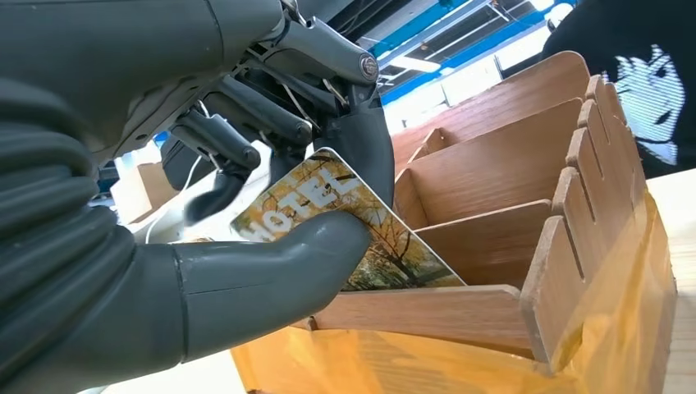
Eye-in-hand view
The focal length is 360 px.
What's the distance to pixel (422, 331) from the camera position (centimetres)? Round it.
11
